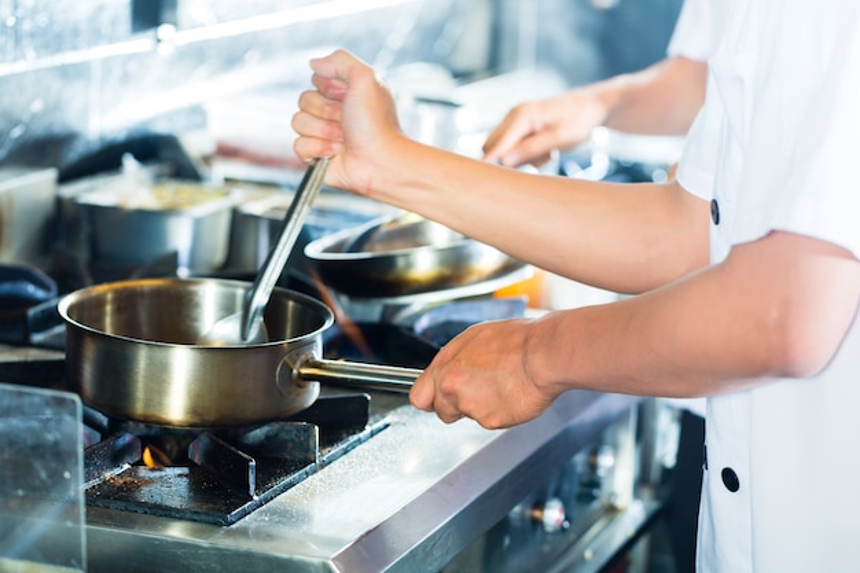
- the metal cooking utensil camera depth: 1.59 metres
- direct distance the saucepan handle at column 359, row 374–the metal cooking utensil at column 269, row 270: 0.16 metres
- depth reading for the surface at column 763, row 366: 1.30 metres
- the stove burner at column 221, row 463 / the surface at column 563, row 377 distance: 0.27 metres
- measured distance the surface at column 77, row 139 to the surface at column 415, row 313: 0.42 metres
- d_depth(the surface at column 415, row 313, the stove burner at column 221, row 463): 0.41 metres
